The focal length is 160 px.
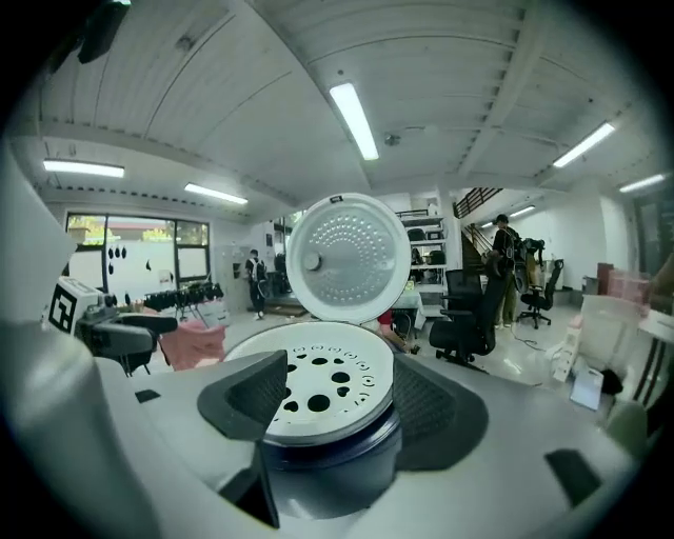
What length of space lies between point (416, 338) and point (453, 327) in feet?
3.060

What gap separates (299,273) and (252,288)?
3925 mm

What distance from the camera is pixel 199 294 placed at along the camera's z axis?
221.7 centimetres

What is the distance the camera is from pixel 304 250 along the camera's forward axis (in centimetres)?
34.4

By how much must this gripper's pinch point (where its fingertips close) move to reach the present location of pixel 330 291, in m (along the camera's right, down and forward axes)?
(-0.010, -0.017, 0.222)

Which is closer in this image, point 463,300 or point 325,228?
point 325,228

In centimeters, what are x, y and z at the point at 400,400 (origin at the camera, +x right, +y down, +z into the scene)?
(3.6, 7.3, 7.4)

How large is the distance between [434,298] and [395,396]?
11.396 feet

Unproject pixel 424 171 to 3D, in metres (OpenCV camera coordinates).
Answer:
(1.705, -2.034, 2.573)

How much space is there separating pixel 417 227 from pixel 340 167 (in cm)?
176.4

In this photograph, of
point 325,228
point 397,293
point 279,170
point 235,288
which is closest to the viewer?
point 397,293

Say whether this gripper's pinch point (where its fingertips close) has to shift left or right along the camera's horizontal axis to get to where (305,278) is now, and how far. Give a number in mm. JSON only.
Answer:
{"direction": "left", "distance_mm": 65}

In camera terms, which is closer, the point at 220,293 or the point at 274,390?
the point at 274,390

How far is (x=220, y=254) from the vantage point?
11.099 ft

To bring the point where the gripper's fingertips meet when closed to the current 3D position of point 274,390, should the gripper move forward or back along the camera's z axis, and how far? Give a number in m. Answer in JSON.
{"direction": "back", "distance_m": 0.036}

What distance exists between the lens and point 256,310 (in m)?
3.666

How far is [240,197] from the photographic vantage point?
2503mm

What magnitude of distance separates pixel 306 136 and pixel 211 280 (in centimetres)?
381.0

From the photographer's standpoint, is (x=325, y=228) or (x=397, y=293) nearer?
(x=397, y=293)

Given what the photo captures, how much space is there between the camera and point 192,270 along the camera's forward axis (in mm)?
2987

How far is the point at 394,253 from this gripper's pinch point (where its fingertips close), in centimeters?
21.6

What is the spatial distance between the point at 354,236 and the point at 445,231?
3044 mm

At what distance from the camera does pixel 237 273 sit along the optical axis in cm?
373.1

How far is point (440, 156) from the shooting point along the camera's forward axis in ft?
6.745

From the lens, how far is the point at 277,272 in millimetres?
5074

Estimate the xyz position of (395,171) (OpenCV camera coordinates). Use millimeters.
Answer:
(1097, -1985, 2639)

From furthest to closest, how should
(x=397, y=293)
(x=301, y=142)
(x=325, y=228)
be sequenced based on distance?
(x=301, y=142) → (x=325, y=228) → (x=397, y=293)
